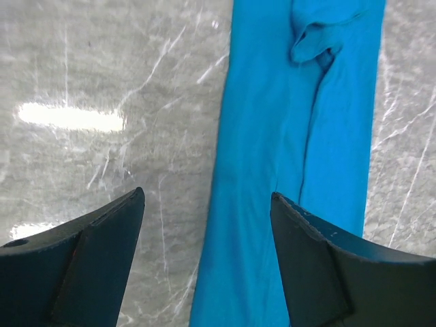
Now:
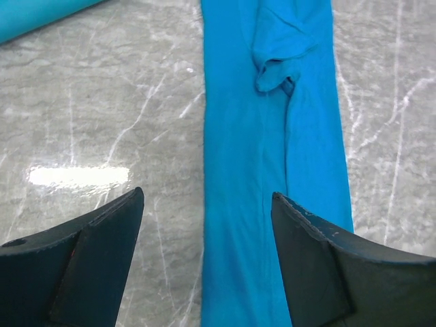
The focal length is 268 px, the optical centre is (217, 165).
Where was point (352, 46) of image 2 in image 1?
[403, 18]
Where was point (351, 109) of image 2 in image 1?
[387, 94]
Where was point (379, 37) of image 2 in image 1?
[435, 9]
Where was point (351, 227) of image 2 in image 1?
[362, 222]
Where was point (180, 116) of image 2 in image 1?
[197, 82]
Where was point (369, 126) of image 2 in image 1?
[402, 115]
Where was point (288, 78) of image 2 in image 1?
[328, 49]
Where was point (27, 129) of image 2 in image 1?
[10, 78]
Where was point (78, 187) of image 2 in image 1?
[71, 156]
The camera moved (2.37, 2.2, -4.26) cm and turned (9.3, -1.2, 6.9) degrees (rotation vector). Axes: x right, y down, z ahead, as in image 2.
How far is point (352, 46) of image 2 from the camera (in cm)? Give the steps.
Same point in image 1: (403, 18)
Lens distortion: small
With the camera's turn undone = (403, 18) rotated by (-9.3, 1.2, -6.9) degrees = (381, 49)
Shift in x = 381 - 352 = 29 px
Pixels from centre = 381 - 217 = 164 px
Depth = (focal length · move right - pixels from centre · move ahead) / shift = (268 · 2.37 - 164 · (-4.26)) / 29 = (635.16 - (-698.64)) / 29 = 1333.8 / 29 = 46.0 cm
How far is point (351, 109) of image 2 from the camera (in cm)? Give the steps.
Same point in image 1: (387, 94)
Lens distortion: small
With the camera's turn undone = (387, 94) rotated by (-9.3, 1.2, -6.9) degrees = (382, 119)
Shift in x = 382 - 351 = 31 px
Pixels from centre = 382 - 217 = 165 px
Depth = (focal length · move right - pixels from centre · move ahead) / shift = (268 · 2.37 - 165 · (-4.26)) / 31 = (635.16 - (-702.9)) / 31 = 1338.06 / 31 = 43.2 cm
